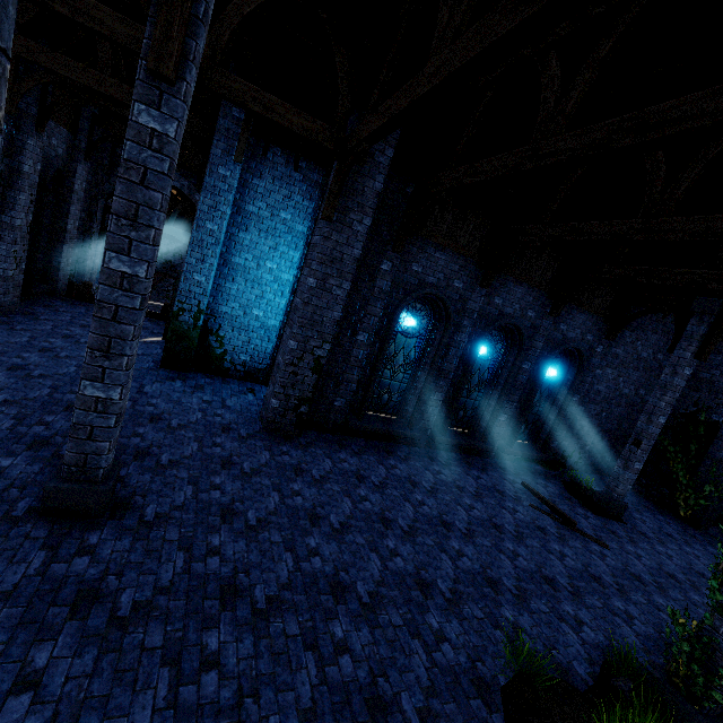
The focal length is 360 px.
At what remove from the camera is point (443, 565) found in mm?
6445

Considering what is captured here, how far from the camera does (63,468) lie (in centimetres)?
474

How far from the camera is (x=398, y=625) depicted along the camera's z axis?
194 inches

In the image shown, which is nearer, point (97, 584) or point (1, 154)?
point (97, 584)

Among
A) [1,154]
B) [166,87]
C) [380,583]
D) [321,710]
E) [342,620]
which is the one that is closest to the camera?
[321,710]

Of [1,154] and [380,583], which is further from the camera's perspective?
[1,154]

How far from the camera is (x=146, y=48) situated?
12.5 feet

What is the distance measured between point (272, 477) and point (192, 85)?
20.9ft

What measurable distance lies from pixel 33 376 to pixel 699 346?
677 inches

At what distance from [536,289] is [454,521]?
7.50 meters

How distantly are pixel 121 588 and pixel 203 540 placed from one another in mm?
1157

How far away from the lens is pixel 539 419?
13.7 m

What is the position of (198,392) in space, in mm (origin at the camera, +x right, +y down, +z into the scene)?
(-4537, 863, 10047)

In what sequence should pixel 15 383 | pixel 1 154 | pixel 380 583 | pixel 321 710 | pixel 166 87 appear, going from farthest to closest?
pixel 1 154 → pixel 15 383 → pixel 380 583 → pixel 166 87 → pixel 321 710

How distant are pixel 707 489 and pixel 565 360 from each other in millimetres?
6594

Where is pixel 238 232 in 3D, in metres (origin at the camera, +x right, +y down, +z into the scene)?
(-3.63, -3.83, 10.70)

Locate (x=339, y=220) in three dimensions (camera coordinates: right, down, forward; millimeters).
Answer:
(-499, -3185, 8188)

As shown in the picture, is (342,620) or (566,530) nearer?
(342,620)

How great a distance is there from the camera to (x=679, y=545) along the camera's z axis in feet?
36.0

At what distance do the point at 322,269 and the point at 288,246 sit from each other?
11.6 feet

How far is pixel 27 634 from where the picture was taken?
3465 mm

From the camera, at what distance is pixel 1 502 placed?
4730mm

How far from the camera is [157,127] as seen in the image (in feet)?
13.2
